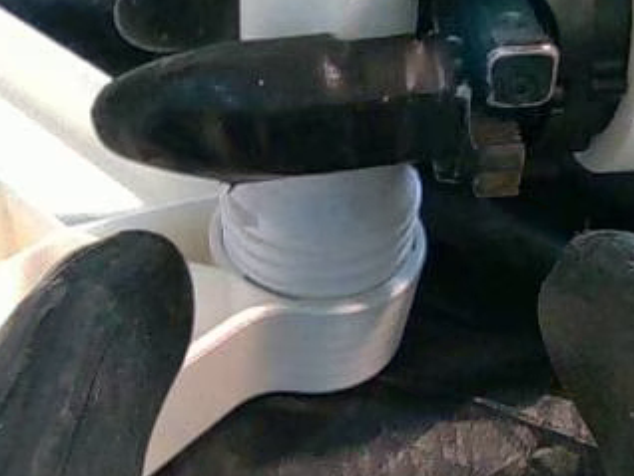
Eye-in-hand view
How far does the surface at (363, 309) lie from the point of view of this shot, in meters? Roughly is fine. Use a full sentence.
The distance between the lens and the surface at (363, 309) is 0.19 meters.
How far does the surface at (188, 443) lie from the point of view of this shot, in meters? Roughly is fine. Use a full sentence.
The distance between the lens and the surface at (188, 443) is 0.19 meters.
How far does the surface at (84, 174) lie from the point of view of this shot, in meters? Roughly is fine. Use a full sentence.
The distance between the lens and the surface at (84, 174) is 0.25 meters.
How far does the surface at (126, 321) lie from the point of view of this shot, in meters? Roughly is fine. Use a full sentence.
The distance between the lens and the surface at (126, 321) is 0.08 meters.
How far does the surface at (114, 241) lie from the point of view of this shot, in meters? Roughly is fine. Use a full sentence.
The distance between the lens and the surface at (114, 241) is 0.09 meters.
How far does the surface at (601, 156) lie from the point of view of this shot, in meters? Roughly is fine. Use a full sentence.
The distance between the lens and the surface at (601, 156) is 0.16 meters.
